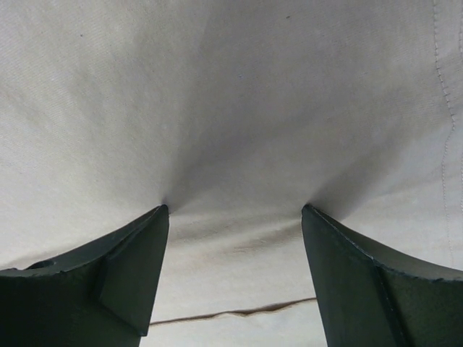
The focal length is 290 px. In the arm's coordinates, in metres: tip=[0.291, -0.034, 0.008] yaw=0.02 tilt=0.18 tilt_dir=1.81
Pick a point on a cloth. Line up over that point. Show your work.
Cloth: at (239, 112)
Going straight down, the gripper lands at: (234, 208)
Offset right in the picture: about 0.002 m
Offset up in the picture: about 0.057 m
Picture right, in the arm's axes = (cos(yaw), sin(yaw)) = (cos(0.02), sin(0.02)) = (1.000, 0.020)
Picture up, in the arm's axes = (-sin(yaw), cos(yaw)) = (-0.020, 1.000)
Move = offset right * picture right + offset up * picture up = 0.002 * (1.000, 0.020) + 0.057 * (-0.020, 1.000) = (0.001, 0.057) m
New position = tip + move = (0.291, -0.034) + (0.001, 0.057) = (0.292, 0.023) m
Length of the move = sqrt(0.001^2 + 0.057^2) = 0.057 m
Lined up before the move (within 0.02 m)? 0.057 >= 0.02, so no
